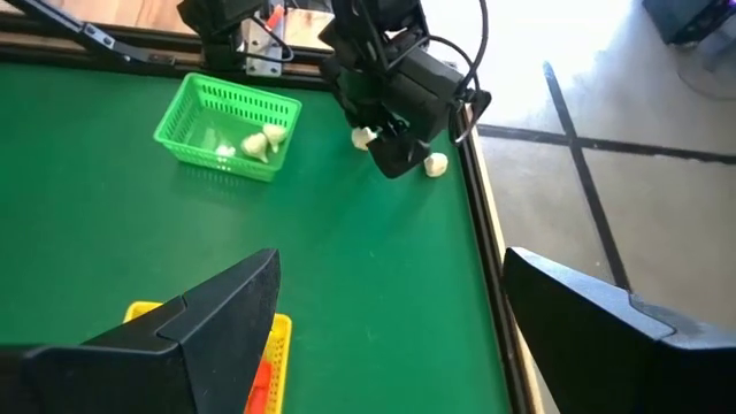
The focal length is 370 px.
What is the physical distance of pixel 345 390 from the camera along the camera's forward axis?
411mm

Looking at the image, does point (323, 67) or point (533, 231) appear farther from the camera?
point (533, 231)

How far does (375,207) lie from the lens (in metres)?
0.523

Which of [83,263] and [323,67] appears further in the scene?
[323,67]

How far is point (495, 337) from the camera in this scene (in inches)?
18.73

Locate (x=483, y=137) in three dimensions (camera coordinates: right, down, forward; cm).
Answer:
(58.4, -34.5, 185.3)

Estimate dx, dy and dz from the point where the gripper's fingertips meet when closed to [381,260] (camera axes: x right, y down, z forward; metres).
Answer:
(0.010, 0.051, 0.381)

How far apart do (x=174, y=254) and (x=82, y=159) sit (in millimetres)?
176

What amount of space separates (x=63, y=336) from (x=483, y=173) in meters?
0.561

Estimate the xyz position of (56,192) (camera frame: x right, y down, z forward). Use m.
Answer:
(-0.365, -0.017, 0.437)

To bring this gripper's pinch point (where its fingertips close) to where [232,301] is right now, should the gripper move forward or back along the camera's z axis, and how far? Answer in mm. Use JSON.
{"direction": "back", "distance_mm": 34}

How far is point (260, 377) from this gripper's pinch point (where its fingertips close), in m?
0.339

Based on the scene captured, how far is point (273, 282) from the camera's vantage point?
0.321 ft

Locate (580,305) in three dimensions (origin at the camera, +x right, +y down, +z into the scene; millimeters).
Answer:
(44, 20, 76)

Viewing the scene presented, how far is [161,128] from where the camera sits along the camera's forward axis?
0.441 meters

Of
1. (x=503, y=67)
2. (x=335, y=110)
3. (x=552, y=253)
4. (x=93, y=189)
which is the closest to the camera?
(x=93, y=189)

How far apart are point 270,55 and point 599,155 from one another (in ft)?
6.443

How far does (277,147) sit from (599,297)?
484 millimetres

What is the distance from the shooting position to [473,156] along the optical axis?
1.937 ft

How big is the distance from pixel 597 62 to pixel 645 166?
2.515 ft

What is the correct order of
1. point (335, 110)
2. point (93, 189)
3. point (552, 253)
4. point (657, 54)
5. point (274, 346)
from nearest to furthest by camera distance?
point (274, 346), point (93, 189), point (335, 110), point (552, 253), point (657, 54)

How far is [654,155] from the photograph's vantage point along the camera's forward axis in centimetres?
206.1

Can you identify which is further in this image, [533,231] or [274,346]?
[533,231]

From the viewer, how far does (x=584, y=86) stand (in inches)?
86.84

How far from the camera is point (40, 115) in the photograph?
18.78 inches

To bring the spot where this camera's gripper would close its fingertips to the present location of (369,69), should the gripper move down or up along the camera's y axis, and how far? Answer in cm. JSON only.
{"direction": "up", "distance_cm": 15.2}

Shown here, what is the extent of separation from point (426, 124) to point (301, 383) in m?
0.302
